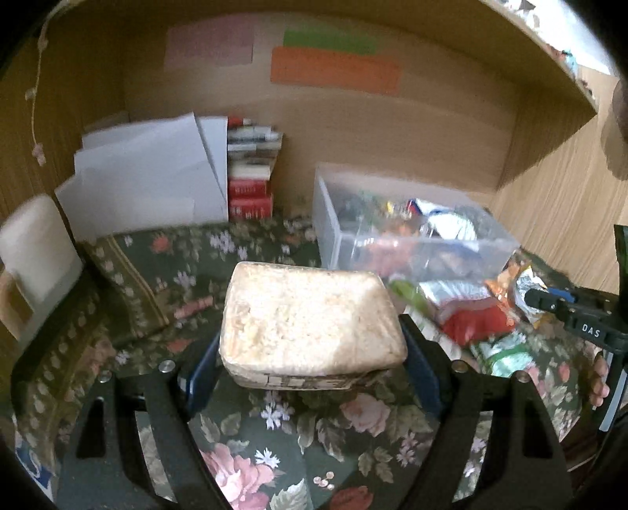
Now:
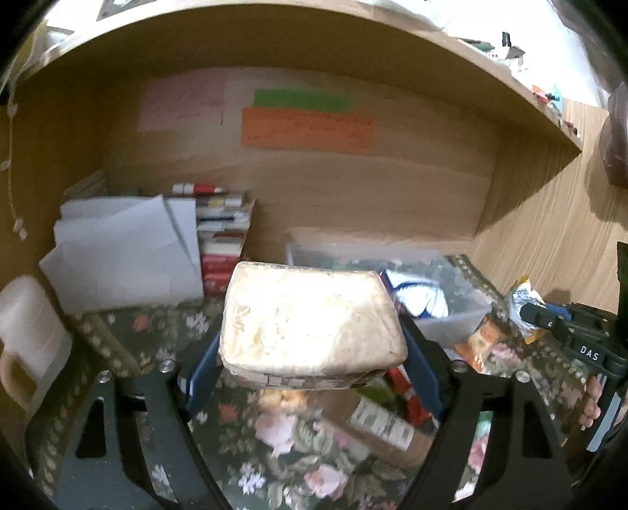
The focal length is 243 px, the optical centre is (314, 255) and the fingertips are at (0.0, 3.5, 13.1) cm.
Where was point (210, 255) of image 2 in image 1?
[239, 179]
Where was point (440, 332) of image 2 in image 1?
[470, 266]
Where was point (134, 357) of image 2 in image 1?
[149, 284]
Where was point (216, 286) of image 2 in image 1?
[241, 212]
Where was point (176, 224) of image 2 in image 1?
[205, 142]
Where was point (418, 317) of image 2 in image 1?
[450, 243]
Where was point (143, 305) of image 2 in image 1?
[164, 225]
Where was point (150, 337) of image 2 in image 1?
[169, 259]
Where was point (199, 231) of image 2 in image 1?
[229, 151]
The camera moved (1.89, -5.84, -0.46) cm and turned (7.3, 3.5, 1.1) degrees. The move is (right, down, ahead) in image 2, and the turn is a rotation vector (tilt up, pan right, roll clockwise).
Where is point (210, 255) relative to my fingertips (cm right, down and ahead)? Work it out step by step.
Same point in image 1: (239, 179)
Lens distortion: too large to triangulate
Estimated depth ≈ 29.7 cm
Right of the camera ≈ -13.5 cm
Down from the camera ≈ 0.0 cm
From the fingertips = (right, down, depth) - fingertips = (-13.5, 0.0, 29.7) - (0.0, 3.5, 13.1) = (-13.5, -3.5, 16.6) cm
Between the fingers? no
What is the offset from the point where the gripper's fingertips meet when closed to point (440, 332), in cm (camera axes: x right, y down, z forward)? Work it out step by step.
Same point in image 1: (470, 266)
Lens distortion: too large to triangulate
Estimated depth ≈ 24.3 cm
Right of the camera ≈ 14.5 cm
Down from the camera ≈ 8.9 cm
From the fingertips = (right, down, depth) - fingertips = (14.5, 8.9, 24.3) - (0.0, 3.5, 13.1) = (14.5, 5.4, 11.2) cm
Between the fingers? no
